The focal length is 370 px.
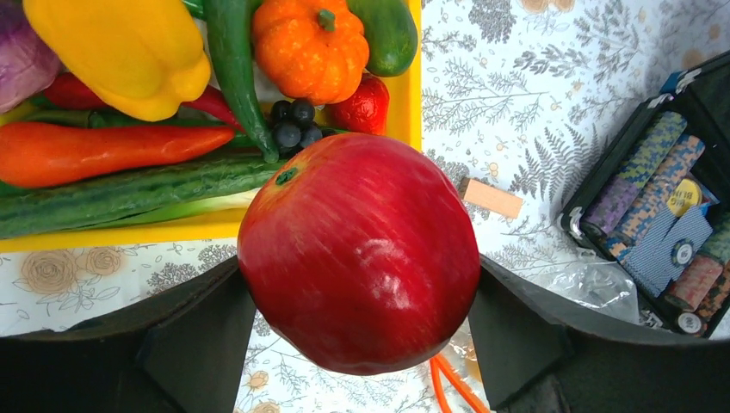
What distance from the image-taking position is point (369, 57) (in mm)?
278

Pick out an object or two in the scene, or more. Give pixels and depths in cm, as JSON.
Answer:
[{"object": "orange pumpkin", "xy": [310, 47], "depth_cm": 23.3}, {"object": "yellow pepper", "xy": [121, 52], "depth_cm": 18.0}, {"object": "glossy red apple", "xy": [356, 249], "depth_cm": 9.9}, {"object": "purple onion", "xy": [21, 52], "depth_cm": 20.9}, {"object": "yellow bin", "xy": [172, 231], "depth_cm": 28.5}]

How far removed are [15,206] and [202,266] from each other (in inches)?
5.80

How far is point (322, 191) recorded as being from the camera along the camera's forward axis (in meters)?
0.104

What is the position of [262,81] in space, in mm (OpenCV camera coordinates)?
(-75, -93, 265)

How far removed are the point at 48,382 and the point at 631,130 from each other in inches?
21.71

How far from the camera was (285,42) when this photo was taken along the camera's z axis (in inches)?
9.04

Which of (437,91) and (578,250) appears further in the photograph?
(578,250)

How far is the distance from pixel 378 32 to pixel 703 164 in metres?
0.481

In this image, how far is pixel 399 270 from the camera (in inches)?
3.93

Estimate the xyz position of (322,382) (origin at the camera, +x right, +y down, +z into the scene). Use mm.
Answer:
(-48, 187, 400)

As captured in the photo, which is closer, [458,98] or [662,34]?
[458,98]

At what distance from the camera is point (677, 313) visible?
499mm

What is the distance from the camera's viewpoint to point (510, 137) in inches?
16.91

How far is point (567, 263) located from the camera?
473 millimetres

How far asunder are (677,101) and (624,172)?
0.112 metres

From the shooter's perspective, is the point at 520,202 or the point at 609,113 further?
the point at 609,113

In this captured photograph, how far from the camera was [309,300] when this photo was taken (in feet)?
0.335
